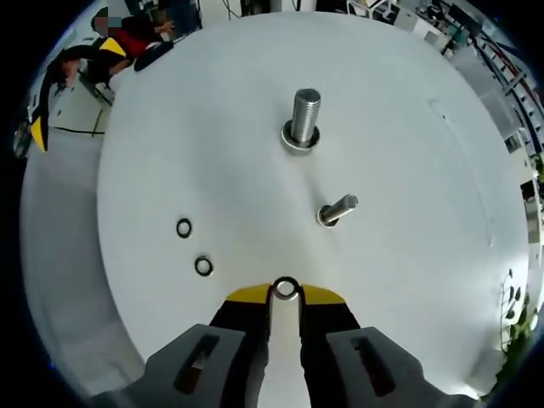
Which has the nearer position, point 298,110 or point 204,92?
point 298,110

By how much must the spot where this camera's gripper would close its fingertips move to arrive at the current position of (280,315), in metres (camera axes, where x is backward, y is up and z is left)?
(-0.013, -0.033, 0.001)

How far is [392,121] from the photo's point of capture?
0.595 feet

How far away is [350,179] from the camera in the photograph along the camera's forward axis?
0.538 ft

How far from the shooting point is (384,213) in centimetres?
15.7

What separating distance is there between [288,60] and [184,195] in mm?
242

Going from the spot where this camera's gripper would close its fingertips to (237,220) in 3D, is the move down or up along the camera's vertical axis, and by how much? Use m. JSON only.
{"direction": "up", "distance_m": 0.051}

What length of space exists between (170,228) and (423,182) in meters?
0.287

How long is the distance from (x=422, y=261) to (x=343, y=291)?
100mm

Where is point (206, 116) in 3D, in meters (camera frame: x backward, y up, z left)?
(-0.183, 0.110, 0.084)

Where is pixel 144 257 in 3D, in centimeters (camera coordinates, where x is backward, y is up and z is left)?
(-14.9, -5.2, 14.3)

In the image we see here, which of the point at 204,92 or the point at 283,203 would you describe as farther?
the point at 204,92

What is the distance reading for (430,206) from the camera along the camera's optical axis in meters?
0.157

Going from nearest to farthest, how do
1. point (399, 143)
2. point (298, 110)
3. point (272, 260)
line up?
point (298, 110), point (272, 260), point (399, 143)

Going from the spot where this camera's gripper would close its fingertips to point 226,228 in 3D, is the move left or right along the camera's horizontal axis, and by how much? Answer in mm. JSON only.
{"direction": "left", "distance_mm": 49}

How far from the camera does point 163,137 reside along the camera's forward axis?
0.180 metres

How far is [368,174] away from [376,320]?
0.150 metres

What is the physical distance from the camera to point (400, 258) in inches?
5.77

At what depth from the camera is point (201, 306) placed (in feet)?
0.460

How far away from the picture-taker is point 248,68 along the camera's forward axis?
203 millimetres

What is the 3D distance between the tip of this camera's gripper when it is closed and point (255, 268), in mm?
34

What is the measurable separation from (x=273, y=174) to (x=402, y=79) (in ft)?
1.034

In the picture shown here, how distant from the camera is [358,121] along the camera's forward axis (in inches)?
7.08

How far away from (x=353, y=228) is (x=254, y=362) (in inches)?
5.33

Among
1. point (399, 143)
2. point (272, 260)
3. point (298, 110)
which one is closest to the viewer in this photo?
point (298, 110)

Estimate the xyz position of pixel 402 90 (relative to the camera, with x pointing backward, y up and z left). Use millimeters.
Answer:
(-199, 197, -209)

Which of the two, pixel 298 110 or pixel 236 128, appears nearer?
pixel 298 110
